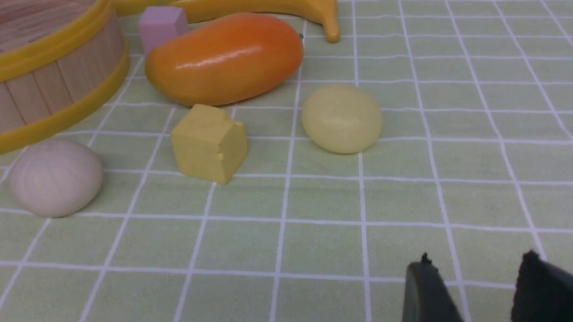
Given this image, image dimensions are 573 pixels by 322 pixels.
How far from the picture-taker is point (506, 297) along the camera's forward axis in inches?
9.65

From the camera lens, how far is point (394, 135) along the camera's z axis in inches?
13.72

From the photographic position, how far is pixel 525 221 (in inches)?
11.16

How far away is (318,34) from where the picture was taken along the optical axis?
47.0cm

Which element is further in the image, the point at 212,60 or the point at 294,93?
the point at 294,93

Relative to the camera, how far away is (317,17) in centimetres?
47.0

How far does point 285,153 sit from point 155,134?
10.0 cm

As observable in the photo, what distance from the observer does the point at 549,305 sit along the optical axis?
0.097 m

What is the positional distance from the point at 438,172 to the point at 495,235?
2.29 inches

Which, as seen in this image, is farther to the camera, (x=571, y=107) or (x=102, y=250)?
(x=571, y=107)

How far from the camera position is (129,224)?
0.963 feet

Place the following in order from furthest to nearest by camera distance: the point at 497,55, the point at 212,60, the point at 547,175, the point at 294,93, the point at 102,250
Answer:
the point at 497,55 > the point at 294,93 > the point at 212,60 > the point at 547,175 > the point at 102,250

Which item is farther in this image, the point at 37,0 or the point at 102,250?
the point at 37,0

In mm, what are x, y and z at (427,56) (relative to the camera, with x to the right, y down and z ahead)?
(123, -92, 430)

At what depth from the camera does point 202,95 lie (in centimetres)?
36.4

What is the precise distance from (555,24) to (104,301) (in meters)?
0.455

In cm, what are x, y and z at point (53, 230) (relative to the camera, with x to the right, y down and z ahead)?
(-14.1, 4.2, 29.2)

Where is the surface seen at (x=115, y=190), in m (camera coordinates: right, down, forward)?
(-0.112, 0.020, 0.316)

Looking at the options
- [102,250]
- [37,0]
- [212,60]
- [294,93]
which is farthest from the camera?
[37,0]

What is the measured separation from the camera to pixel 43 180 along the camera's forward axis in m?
0.280

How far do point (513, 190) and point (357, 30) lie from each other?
0.770 ft

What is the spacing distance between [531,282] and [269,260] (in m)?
0.180

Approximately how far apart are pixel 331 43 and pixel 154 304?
11.71 inches
